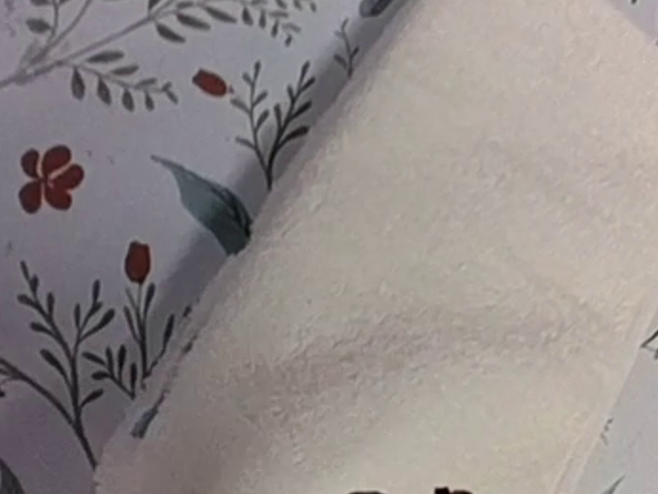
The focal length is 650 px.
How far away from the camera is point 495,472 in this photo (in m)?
0.170

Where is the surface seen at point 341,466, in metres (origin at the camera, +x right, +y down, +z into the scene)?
(0.002, 0.055, 0.156)

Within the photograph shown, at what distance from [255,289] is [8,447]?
71 mm

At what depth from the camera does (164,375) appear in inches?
5.94

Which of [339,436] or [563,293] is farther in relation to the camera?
[563,293]

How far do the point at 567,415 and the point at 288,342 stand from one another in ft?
0.295

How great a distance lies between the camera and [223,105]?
0.164 metres

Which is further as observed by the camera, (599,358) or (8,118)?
(599,358)

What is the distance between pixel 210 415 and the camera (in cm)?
15.1

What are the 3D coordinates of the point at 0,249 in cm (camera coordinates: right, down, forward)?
(-7.7, 0.2, 14.0)

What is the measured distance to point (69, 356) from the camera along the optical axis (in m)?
0.143

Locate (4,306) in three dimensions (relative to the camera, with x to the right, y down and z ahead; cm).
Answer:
(-7.6, 1.5, 13.9)

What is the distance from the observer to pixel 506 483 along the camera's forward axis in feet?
0.563

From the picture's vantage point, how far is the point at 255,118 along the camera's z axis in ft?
0.547

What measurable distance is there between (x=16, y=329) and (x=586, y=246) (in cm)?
16.0

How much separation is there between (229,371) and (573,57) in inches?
5.49

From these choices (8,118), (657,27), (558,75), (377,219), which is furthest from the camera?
(657,27)

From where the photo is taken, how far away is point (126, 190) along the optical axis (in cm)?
15.2

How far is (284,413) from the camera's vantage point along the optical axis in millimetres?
154

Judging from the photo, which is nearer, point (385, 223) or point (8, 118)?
point (8, 118)

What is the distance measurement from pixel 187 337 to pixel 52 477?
48 millimetres

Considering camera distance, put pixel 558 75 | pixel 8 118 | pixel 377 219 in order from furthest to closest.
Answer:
pixel 558 75 > pixel 377 219 > pixel 8 118
